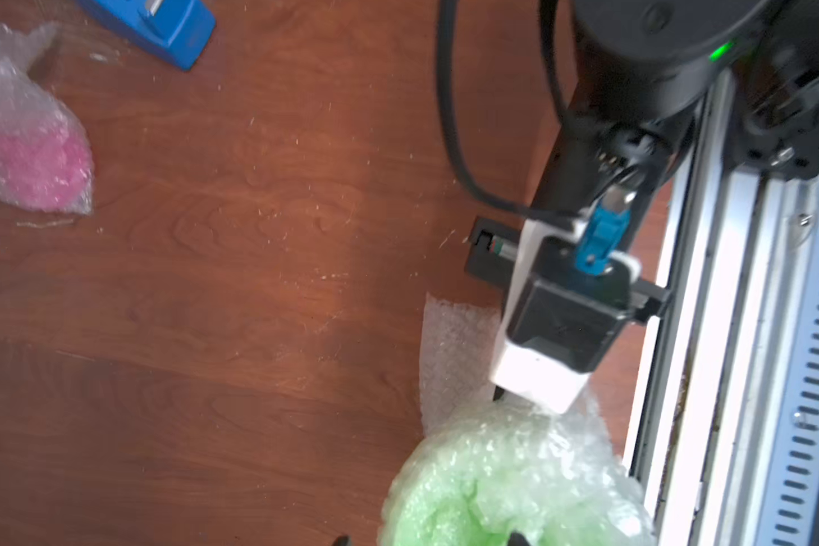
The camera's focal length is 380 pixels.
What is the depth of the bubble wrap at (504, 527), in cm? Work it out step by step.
Physical span ≈ 10.1 cm
Edge pixels: (382, 527), (650, 527)
Span in the image = 650 − 382 = 268 px
Distance = focal length × physical span / span in the image = 380 × 10.1 / 268 = 14.3 cm
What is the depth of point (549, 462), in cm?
13.8
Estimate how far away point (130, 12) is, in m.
0.293
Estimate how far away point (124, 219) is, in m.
0.325
